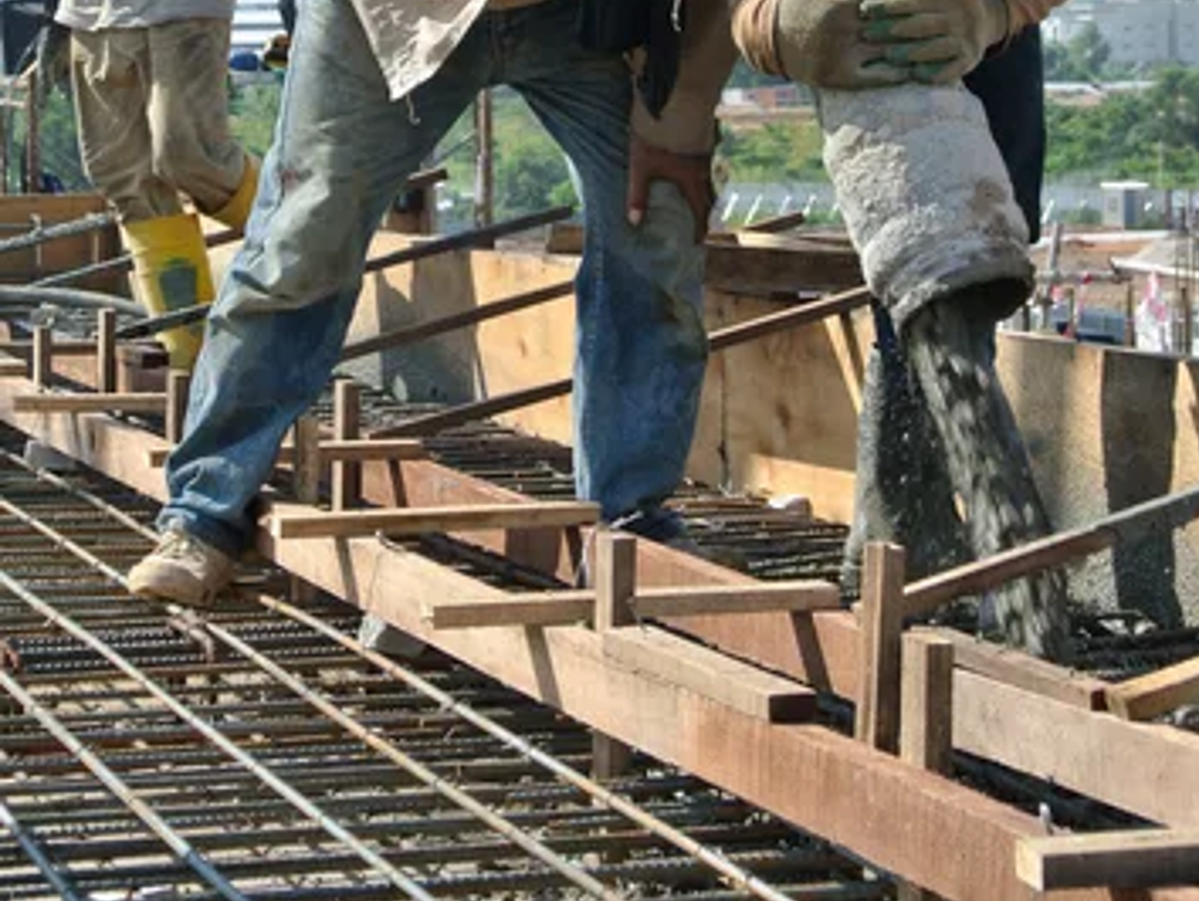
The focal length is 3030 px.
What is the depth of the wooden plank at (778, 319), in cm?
578.5
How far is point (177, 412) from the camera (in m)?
5.570
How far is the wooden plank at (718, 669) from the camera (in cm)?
347.1
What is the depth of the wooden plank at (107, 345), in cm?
644.9
